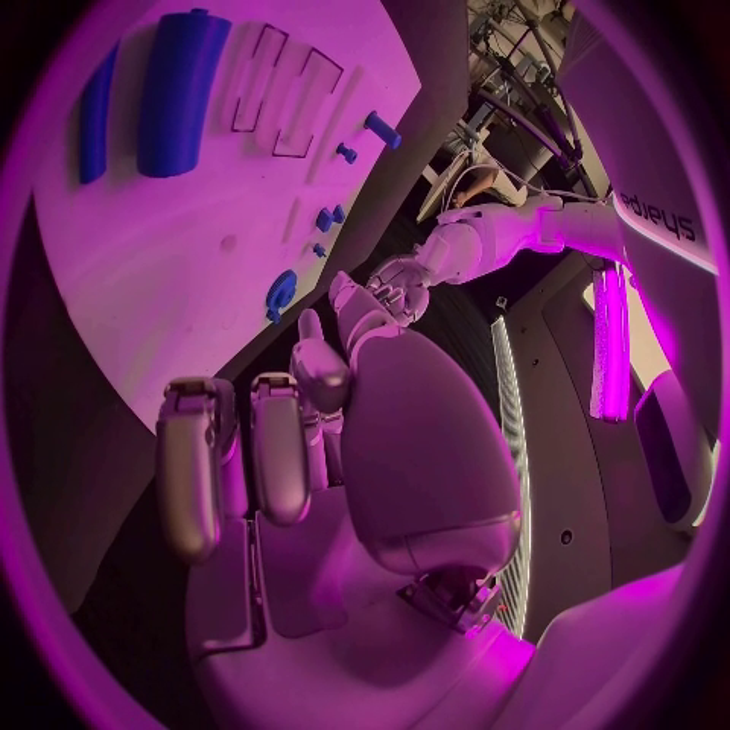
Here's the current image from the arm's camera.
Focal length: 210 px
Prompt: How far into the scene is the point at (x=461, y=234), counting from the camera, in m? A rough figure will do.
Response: 0.32 m

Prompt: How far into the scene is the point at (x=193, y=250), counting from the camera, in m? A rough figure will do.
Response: 0.12 m

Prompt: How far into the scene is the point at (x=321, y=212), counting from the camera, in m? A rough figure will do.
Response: 0.25 m

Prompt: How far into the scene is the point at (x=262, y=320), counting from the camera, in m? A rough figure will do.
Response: 0.33 m

